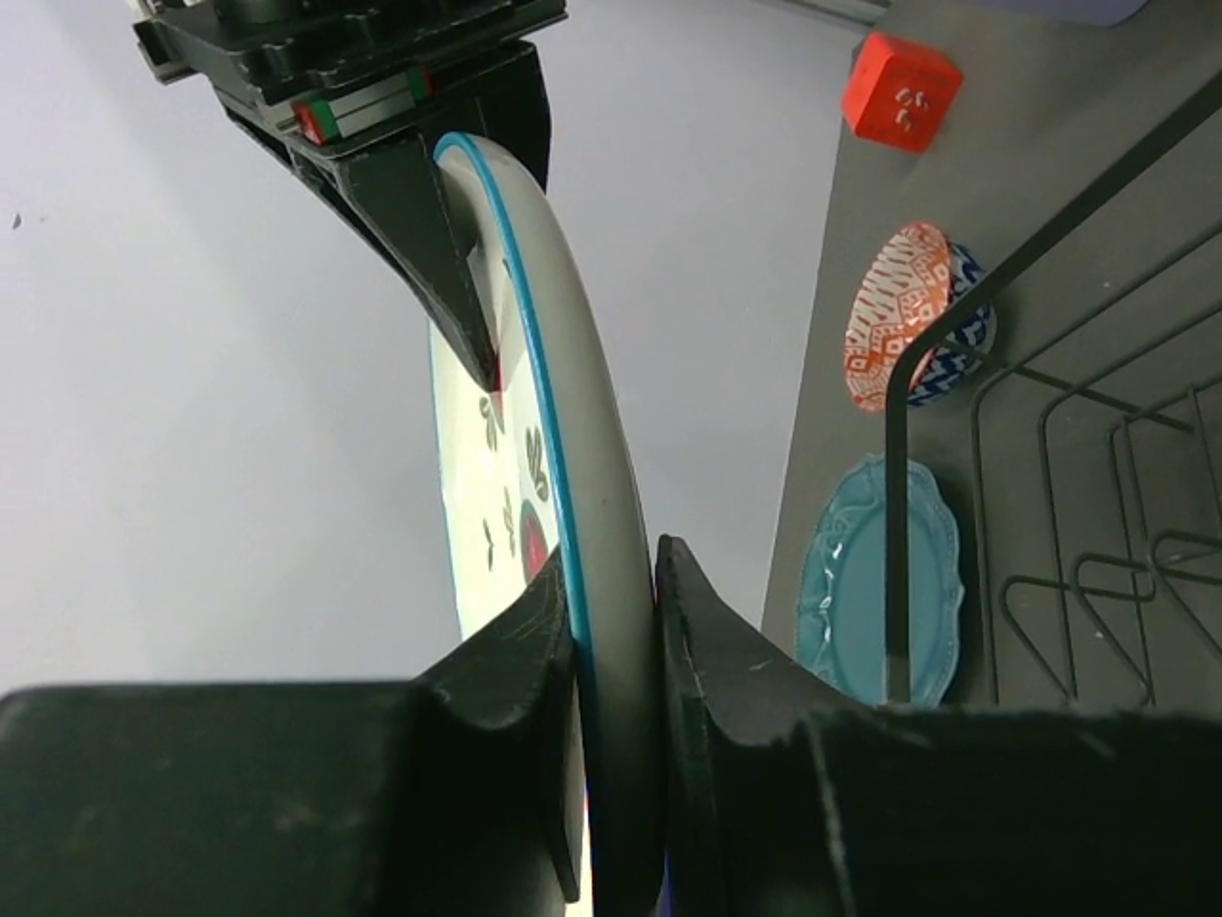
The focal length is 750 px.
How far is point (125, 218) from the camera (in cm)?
63.2
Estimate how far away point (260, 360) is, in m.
0.65
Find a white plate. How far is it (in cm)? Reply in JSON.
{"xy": [510, 476], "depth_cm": 22.9}
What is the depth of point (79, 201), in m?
0.63
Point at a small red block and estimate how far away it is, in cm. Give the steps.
Location: (902, 86)
Edge pixels: (852, 76), (945, 111)
Apparent size = √((945 − 852)² + (111 − 76)²) = 99 px
Actual size ≈ 7.5 cm
Distance = focal length × actual size ÷ apparent size = 750 × 7.5 ÷ 99 = 56.8 cm
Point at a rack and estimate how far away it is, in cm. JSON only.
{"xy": [1104, 438], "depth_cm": 34.3}
